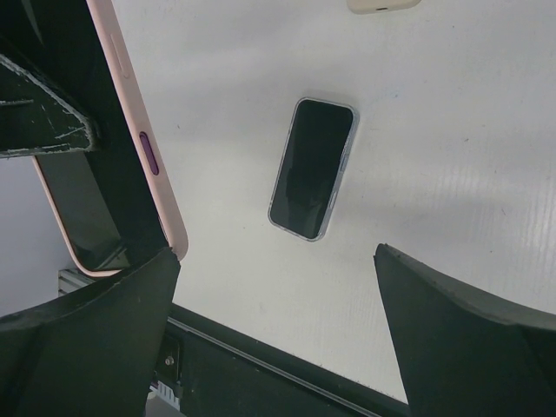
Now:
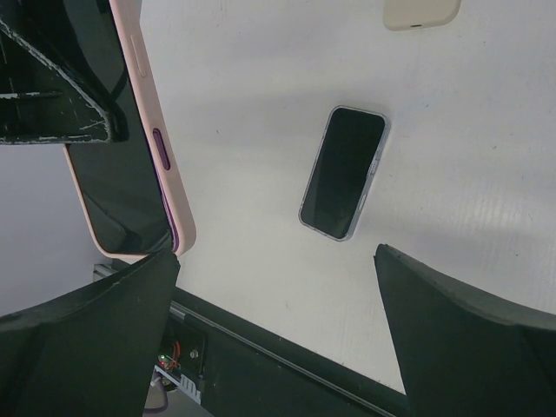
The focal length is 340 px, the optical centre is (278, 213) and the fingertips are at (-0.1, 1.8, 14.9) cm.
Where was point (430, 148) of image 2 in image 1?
[401, 142]
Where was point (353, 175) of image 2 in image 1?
[322, 172]
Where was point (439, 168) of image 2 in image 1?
[410, 163]
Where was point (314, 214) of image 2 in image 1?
[284, 213]
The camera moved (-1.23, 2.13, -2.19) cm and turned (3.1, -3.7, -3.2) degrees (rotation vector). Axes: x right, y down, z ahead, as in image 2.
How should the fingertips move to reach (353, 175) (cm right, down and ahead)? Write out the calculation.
Match in image 1: (322, 172)
Lens distortion: small
With the camera's turn undone = (322, 172) rotated by (-3.1, 3.7, 3.2) degrees = (346, 193)
Parallax in y = 193 - 175 = 18 px
Pixels from centre = 193 - 213 = -20 px
Depth = (focal length * move down - pixels from centre * move ahead) / parallax = (340 * 2.13 - (-20) * (-2.19)) / 18 = (724.2 - 43.8) / 18 = 680.4 / 18 = 37.8 cm
Right of the camera = (x - centre x) * depth / focal length = (353 - 278) * 37.8 / 340 = 8.3 cm
Down from the camera = (y - centre y) * depth / focal length = (175 - 213) * 37.8 / 340 = -4.2 cm
From the fingertips = (right, down, depth) - fingertips = (8.3, -4.2, 37.8) - (-0.1, 1.8, 14.9) = (8.4, -6.0, 22.9) cm
Between the fingers? no
